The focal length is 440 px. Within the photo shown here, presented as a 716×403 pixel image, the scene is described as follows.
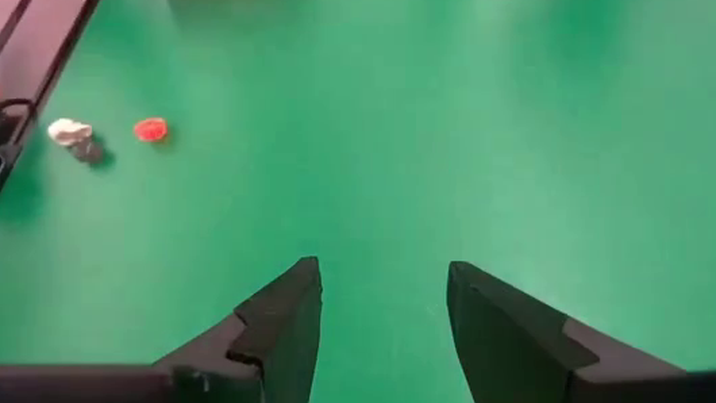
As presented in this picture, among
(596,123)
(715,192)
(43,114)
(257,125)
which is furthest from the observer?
(43,114)

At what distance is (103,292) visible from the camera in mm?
303

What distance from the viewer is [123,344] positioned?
28.3 cm

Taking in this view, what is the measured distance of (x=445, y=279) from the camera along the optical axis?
0.881 feet

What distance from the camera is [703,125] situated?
0.943 feet

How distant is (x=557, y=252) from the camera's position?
0.27 meters

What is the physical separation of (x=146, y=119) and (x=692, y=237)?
40.3cm

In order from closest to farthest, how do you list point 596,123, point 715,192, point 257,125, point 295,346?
point 295,346
point 715,192
point 596,123
point 257,125

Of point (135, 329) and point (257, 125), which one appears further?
point (257, 125)

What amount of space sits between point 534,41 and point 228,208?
264 mm

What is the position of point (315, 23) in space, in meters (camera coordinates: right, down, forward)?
(-0.038, -0.158, 0.390)

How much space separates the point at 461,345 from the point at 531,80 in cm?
28.0

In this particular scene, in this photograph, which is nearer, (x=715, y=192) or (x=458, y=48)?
(x=715, y=192)

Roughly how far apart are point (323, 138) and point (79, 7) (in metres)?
0.34

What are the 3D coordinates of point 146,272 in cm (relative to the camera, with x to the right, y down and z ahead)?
(-15.0, 5.0, 30.5)

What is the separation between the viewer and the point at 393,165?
31.0cm

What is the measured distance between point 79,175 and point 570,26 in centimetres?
41.2

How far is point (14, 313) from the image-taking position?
12.08 inches

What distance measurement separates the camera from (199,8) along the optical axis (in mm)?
428

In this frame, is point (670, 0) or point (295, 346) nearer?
point (295, 346)

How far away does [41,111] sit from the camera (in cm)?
40.0

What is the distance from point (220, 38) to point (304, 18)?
0.08m

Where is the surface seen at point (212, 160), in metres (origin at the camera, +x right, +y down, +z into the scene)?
(-0.114, -0.032, 0.340)
